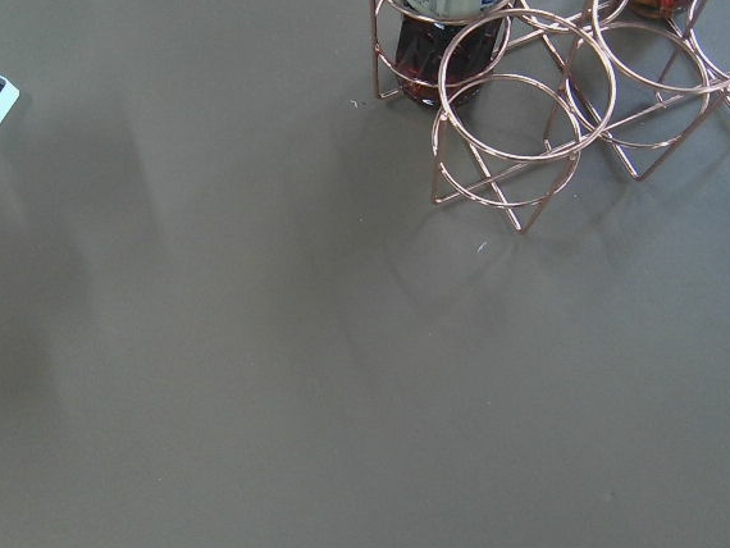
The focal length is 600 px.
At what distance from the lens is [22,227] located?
0.408 metres

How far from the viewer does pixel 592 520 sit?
343 mm

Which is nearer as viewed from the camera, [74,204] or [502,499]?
[502,499]

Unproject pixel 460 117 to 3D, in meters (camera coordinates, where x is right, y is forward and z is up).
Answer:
(0.067, 0.418, 0.110)

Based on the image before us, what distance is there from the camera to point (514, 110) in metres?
0.417

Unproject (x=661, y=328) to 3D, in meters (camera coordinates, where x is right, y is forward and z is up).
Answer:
(0.187, 0.371, -0.034)

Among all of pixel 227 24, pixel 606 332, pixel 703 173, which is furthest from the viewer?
pixel 227 24

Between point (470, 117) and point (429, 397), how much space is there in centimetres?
19.6

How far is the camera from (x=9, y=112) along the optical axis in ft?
1.422

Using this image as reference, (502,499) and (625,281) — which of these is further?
(625,281)

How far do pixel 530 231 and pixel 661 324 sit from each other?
0.100 m

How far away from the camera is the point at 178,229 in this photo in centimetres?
40.3

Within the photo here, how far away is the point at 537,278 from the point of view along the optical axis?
15.10 inches

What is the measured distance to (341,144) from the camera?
415 mm

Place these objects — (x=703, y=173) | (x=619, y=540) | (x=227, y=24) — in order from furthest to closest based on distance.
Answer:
(x=227, y=24)
(x=703, y=173)
(x=619, y=540)

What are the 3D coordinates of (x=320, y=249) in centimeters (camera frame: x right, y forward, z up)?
(-2.9, 39.5, 1.7)

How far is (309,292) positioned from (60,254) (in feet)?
0.555

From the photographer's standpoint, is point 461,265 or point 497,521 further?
point 461,265

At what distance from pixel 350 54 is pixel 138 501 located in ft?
1.080

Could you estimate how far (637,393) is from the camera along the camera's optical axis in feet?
1.184

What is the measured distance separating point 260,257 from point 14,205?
17.6 cm

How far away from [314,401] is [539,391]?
13.9 centimetres

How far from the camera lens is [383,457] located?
14.06 inches
